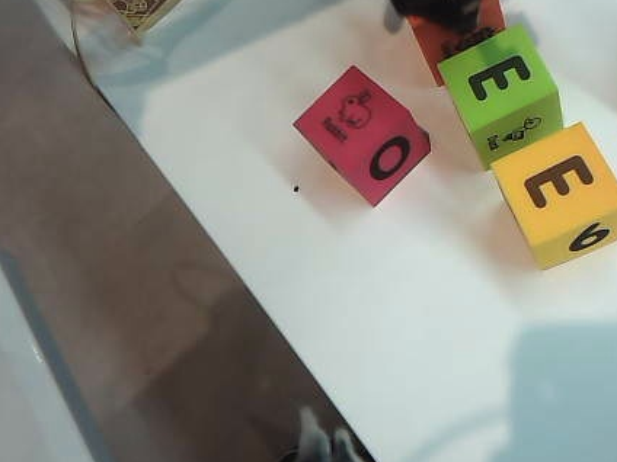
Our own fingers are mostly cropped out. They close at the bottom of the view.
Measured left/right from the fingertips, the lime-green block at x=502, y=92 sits 62 millimeters to the right.
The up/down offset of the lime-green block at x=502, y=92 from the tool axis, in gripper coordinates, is 53 millimeters down.
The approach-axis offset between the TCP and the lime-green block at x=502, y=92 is 267 millimeters.
